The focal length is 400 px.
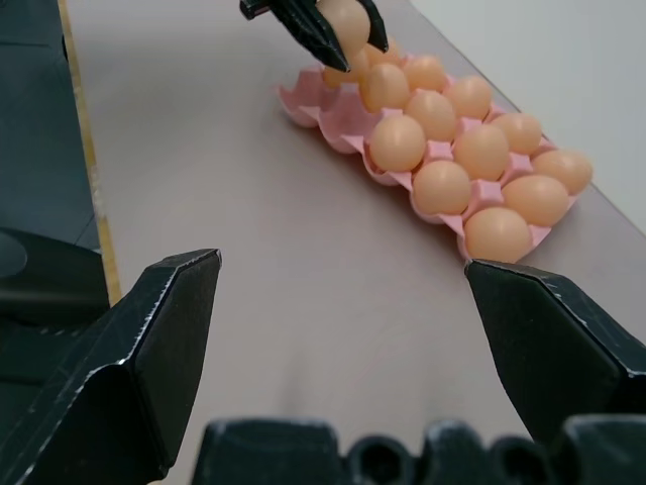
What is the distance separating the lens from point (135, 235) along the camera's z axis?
25.4 cm

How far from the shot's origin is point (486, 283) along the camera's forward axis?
0.10 m

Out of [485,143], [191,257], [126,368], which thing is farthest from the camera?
[485,143]

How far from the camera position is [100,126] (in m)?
0.31

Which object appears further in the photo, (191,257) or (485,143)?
(485,143)

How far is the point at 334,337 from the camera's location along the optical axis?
0.752ft

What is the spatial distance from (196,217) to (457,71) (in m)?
0.32

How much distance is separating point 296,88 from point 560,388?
31.0 centimetres

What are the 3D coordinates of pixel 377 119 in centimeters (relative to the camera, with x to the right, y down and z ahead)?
(4.4, -9.3, 30.7)

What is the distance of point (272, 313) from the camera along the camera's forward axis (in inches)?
9.18

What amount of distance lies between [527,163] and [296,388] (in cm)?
23.0

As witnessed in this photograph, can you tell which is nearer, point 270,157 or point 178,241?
point 178,241

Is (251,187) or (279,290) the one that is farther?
(251,187)

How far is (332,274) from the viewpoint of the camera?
25.5 cm

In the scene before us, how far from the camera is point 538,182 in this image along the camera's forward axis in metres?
0.27

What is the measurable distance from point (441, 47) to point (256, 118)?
9.61 inches

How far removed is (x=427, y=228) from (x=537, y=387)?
0.22 m

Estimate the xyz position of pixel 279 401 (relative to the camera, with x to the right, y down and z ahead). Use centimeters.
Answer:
(-2.1, 8.3, 20.5)

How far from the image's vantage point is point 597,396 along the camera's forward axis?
0.200 ft

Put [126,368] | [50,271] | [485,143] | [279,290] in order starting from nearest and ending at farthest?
[126,368]
[279,290]
[485,143]
[50,271]

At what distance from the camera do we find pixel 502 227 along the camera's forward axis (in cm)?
24.4

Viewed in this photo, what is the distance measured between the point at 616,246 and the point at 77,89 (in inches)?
17.68

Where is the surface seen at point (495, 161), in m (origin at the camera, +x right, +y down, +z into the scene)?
(0.123, -0.055, 0.279)
